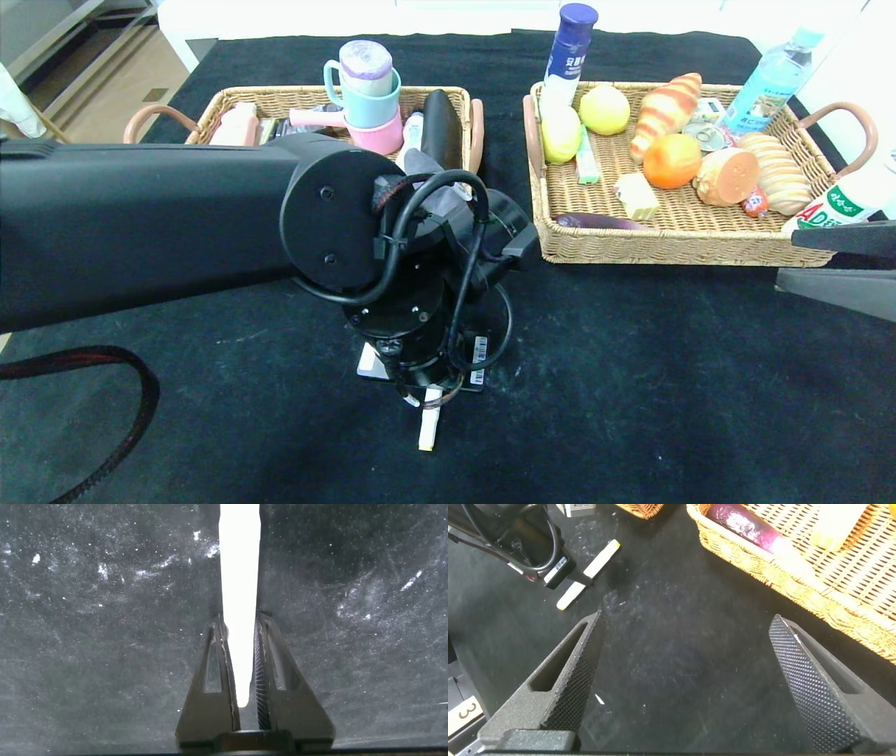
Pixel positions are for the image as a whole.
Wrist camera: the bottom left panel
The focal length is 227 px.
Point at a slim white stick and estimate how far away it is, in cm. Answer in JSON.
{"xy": [239, 581], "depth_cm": 10.6}
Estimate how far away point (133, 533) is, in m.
0.094
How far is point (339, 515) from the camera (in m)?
0.092
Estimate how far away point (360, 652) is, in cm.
14.5
